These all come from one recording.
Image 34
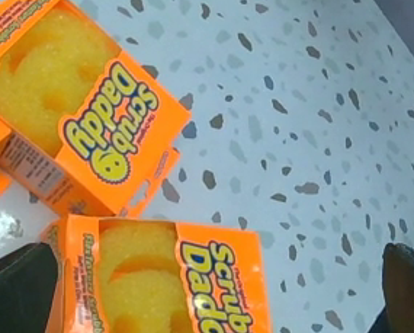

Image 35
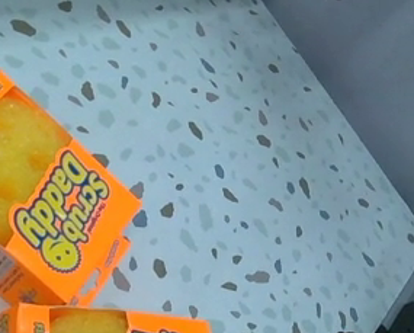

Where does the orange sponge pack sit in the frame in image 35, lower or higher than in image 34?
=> Lower.
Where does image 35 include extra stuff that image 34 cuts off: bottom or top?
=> Top.
